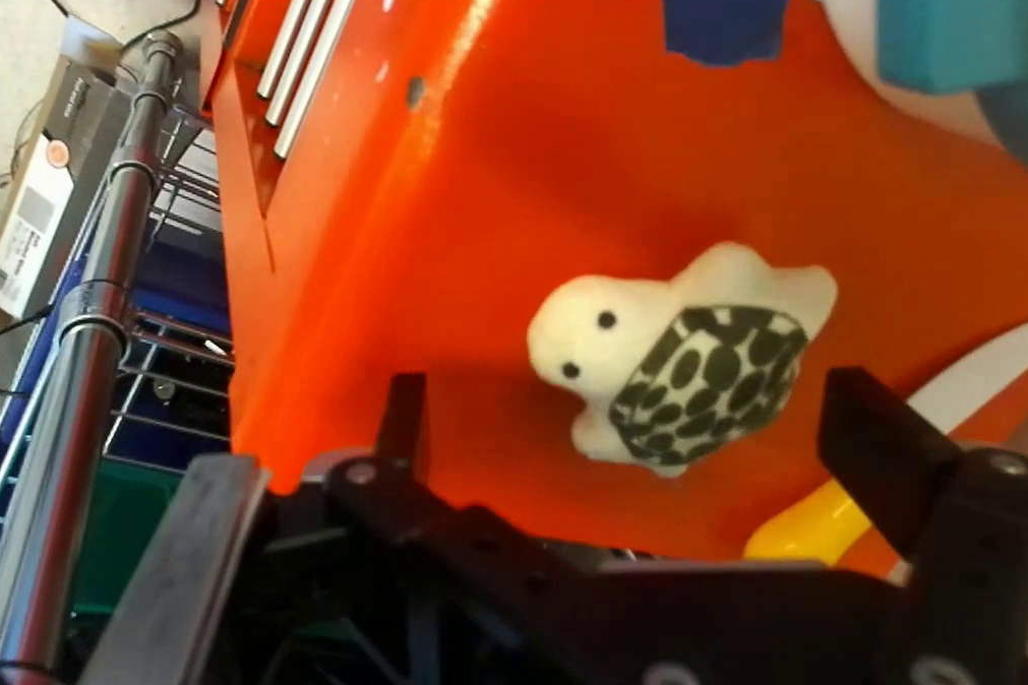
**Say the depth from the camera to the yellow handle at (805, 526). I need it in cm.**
23.3 cm

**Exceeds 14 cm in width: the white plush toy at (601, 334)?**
no

